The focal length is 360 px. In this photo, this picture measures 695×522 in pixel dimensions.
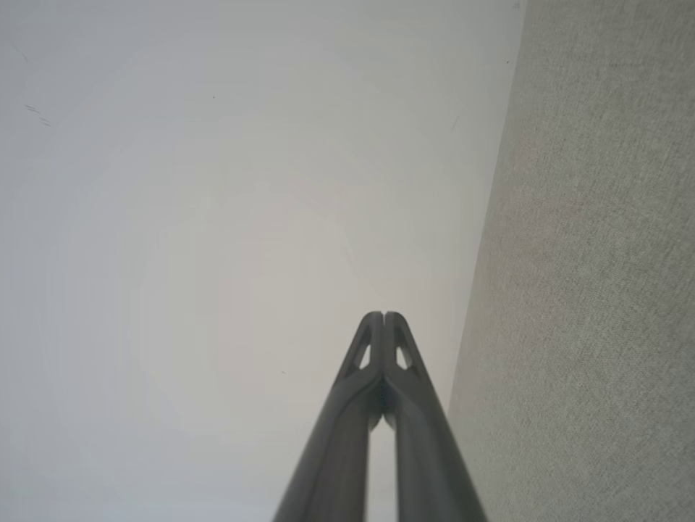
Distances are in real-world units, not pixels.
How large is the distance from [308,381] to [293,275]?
224mm

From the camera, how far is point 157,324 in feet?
2.112

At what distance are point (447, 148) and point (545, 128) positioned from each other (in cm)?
30.2

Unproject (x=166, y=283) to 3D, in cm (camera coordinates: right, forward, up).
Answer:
(-29.3, 60.9, -3.6)

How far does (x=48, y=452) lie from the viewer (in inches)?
30.34

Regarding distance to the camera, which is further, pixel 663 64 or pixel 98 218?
pixel 98 218

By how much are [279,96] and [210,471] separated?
79.6 centimetres

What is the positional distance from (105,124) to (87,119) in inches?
0.88

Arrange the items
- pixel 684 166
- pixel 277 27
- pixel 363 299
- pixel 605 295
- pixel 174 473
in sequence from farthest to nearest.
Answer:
pixel 174 473 → pixel 363 299 → pixel 277 27 → pixel 605 295 → pixel 684 166

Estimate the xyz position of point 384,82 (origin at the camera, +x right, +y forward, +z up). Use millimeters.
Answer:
(52, 496, 250)

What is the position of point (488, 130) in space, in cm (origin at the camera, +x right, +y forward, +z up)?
(20.9, 51.4, 19.3)

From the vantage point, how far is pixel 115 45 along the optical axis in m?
0.455

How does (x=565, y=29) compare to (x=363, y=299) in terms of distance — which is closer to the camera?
(x=565, y=29)

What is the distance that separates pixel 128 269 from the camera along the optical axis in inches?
23.54

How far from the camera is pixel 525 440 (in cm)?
26.9

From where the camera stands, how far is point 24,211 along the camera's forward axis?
1.808ft

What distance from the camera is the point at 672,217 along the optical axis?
133 millimetres

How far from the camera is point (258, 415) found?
29.30 inches

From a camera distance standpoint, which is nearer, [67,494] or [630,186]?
[630,186]

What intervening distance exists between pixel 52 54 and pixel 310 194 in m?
0.362

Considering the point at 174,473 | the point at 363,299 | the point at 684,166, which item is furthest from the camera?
the point at 174,473

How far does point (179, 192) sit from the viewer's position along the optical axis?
544mm

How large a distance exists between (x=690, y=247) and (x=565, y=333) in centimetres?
9.9
